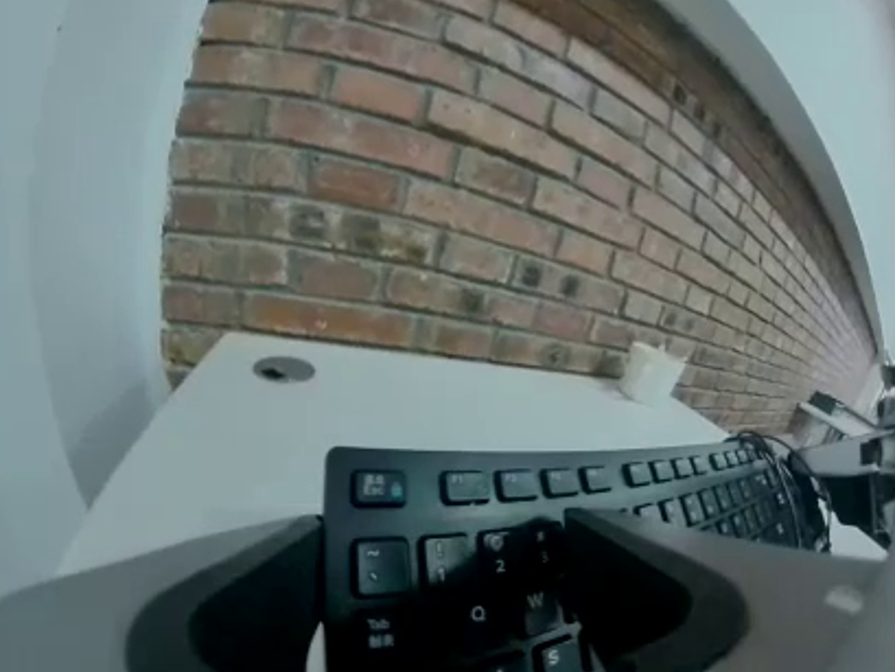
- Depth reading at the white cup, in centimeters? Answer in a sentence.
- The camera is 49 cm from the white cup.
